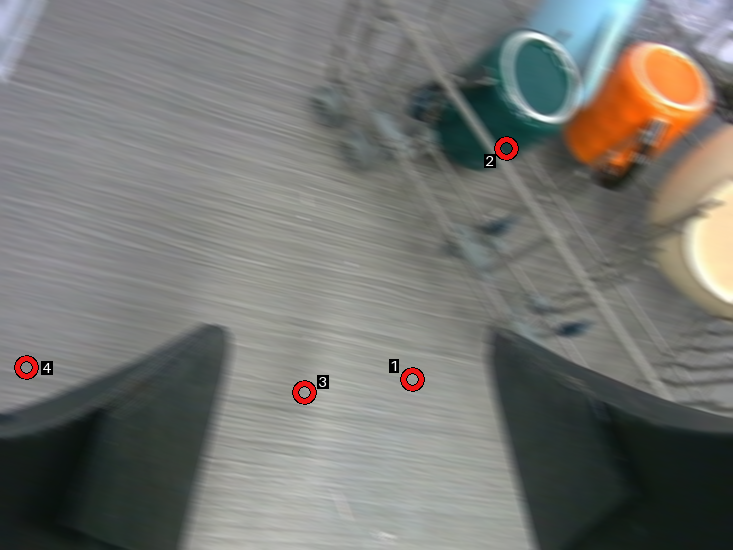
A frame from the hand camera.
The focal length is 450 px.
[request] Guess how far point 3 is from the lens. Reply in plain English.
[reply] Roughly 0.34 m.
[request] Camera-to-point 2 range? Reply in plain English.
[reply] About 0.36 m from the camera.
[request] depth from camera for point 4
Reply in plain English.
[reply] 0.29 m, roughly.
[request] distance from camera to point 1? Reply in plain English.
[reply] The depth is 0.37 m.
